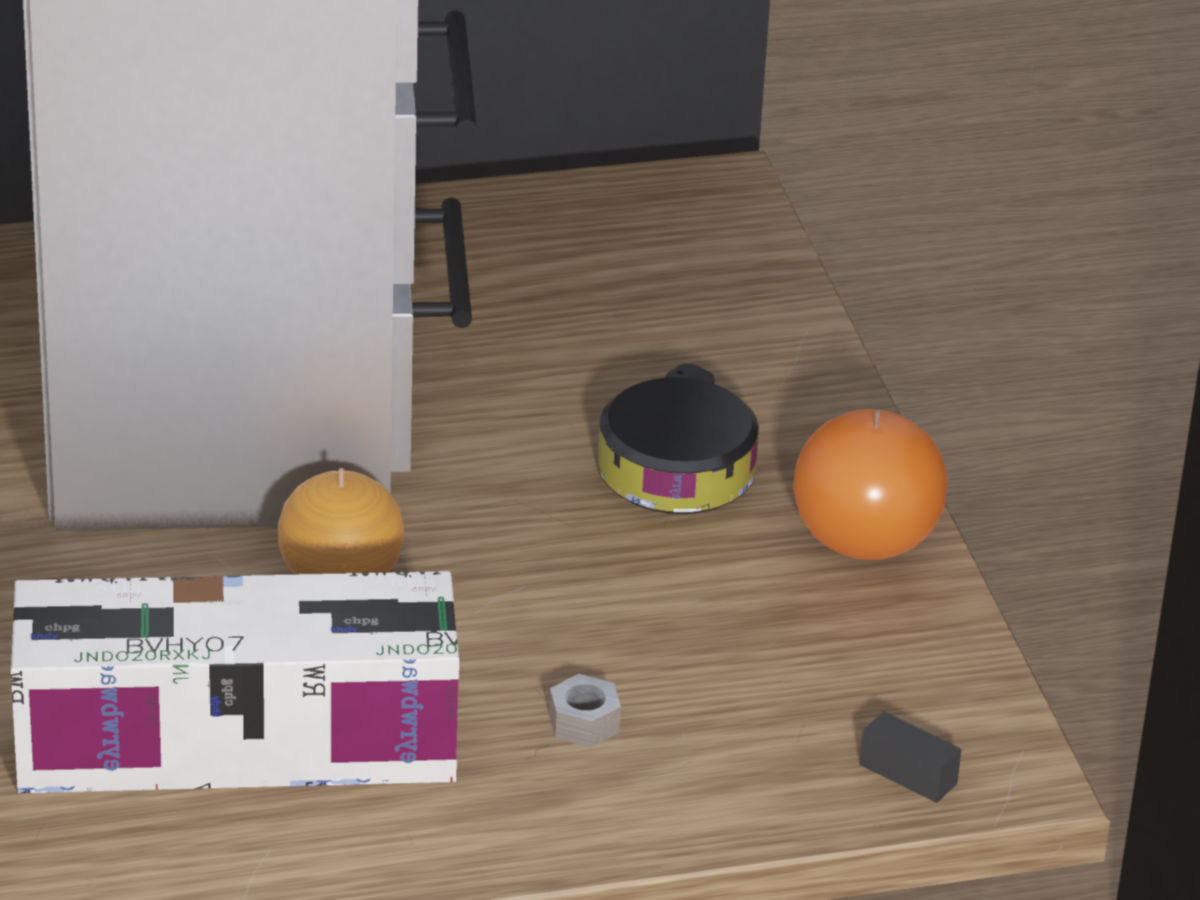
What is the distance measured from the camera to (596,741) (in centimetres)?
201.1

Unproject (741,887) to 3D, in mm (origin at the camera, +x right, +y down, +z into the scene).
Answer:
(68, 209, 1951)

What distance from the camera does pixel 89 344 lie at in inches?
81.37

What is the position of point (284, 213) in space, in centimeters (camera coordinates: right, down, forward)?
(-15.7, -11.8, 203.0)

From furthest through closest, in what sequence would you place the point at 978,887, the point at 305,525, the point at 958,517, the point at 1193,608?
the point at 958,517
the point at 978,887
the point at 1193,608
the point at 305,525

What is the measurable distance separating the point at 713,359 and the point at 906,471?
0.715 ft

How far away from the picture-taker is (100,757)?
6.418ft

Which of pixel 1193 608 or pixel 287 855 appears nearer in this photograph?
pixel 287 855

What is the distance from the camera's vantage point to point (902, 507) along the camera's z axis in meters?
2.098

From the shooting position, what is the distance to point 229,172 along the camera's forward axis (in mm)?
2013

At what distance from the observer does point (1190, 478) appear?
8.863 feet

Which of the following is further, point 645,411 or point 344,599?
point 645,411

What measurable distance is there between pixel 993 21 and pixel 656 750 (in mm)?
2182

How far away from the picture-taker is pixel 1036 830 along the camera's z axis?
1.976 metres

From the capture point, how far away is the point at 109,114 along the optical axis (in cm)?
198.8

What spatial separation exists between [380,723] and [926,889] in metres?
1.151

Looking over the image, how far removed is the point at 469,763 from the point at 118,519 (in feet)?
0.852

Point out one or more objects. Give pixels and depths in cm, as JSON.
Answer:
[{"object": "nut", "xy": [584, 710], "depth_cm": 203.3}, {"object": "box", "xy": [234, 681], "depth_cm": 193.6}]
